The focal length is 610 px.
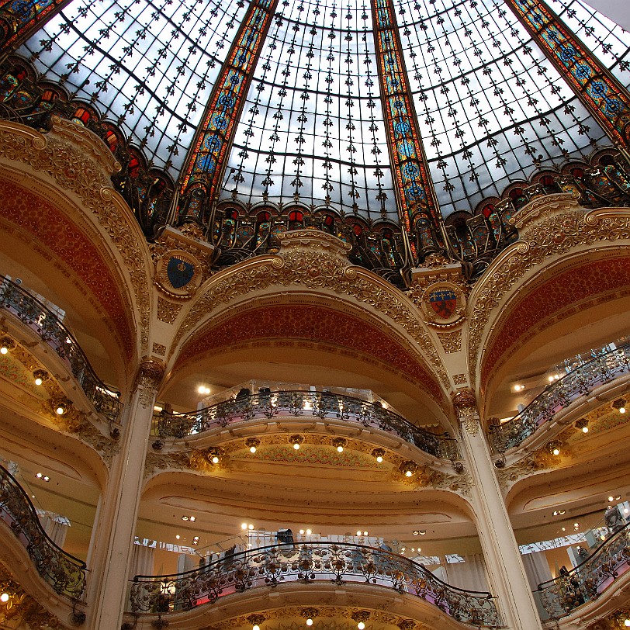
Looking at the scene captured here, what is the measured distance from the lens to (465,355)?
14664 mm

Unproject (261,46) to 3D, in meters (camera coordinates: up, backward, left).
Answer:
(8.17, -18.69, 1.61)

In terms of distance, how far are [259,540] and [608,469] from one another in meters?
7.53

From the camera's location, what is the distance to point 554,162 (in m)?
17.6

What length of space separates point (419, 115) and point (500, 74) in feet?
8.67

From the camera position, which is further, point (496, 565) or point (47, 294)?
point (47, 294)

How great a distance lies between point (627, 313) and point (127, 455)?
12253mm

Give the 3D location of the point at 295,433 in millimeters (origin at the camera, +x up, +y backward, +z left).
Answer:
(-2451, -12742, 394)

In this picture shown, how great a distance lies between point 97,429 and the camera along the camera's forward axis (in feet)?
37.7

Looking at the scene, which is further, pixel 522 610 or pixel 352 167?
pixel 352 167

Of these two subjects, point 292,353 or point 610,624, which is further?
point 292,353

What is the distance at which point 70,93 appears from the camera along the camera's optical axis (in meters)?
15.1

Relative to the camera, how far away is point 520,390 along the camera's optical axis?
15.9 meters

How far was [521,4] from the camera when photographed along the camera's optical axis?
1845 cm

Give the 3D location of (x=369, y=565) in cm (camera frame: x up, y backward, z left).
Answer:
(-430, -1058, -94)

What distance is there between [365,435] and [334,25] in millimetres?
13391

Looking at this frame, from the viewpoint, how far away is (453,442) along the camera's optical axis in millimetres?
13953

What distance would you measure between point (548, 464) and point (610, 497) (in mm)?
1491

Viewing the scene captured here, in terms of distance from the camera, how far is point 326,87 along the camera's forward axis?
19.1 meters

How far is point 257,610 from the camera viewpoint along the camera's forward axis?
32.8 ft

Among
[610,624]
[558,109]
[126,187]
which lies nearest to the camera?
[610,624]

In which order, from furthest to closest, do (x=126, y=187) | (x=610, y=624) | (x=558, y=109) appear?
(x=558, y=109)
(x=126, y=187)
(x=610, y=624)

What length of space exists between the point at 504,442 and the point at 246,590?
667cm
